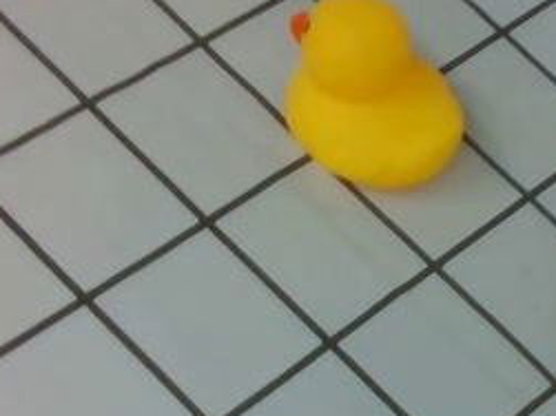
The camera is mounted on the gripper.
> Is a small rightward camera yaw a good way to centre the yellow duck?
yes
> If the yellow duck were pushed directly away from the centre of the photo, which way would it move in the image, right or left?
right
